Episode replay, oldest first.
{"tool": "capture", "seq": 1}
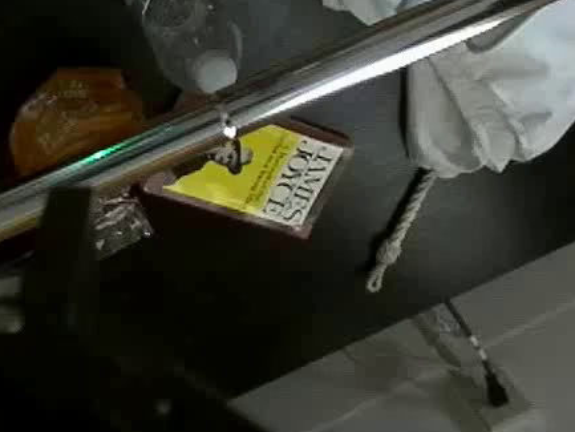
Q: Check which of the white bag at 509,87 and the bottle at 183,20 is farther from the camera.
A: white bag
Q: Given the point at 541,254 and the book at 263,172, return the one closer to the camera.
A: book at 263,172
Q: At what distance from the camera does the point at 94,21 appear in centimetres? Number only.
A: 78.9
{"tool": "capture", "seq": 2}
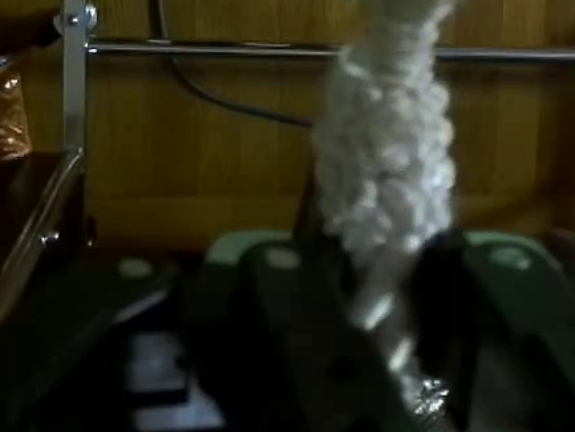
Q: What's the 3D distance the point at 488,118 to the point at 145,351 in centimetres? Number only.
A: 113.5
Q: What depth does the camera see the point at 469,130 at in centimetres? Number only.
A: 121.5
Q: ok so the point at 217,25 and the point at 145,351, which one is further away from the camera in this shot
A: point at 217,25
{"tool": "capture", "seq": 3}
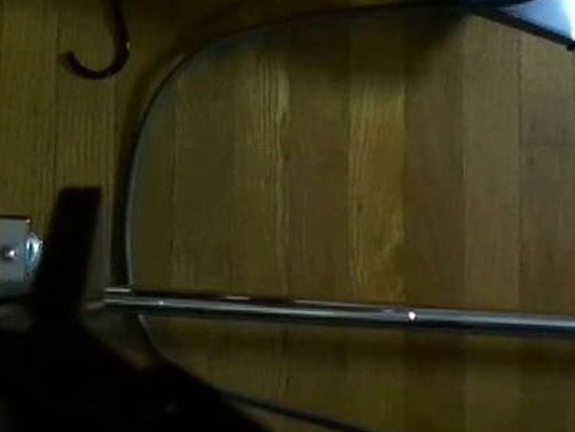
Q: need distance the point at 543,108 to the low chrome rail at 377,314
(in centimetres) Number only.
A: 25.2
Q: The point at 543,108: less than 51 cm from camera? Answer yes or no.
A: No
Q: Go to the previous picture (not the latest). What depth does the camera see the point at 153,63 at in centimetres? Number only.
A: 115.2
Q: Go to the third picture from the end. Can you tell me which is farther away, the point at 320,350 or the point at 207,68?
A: point at 320,350
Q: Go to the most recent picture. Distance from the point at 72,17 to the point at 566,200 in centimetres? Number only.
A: 47.2
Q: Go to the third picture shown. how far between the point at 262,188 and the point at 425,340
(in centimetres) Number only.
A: 19.7
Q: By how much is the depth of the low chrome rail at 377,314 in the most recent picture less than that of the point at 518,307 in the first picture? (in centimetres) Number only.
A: 75.3
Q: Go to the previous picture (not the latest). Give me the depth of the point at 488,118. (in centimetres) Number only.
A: 121.2
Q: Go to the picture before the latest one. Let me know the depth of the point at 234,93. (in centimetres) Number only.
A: 117.5
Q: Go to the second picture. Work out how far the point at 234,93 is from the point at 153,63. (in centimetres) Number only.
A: 10.5
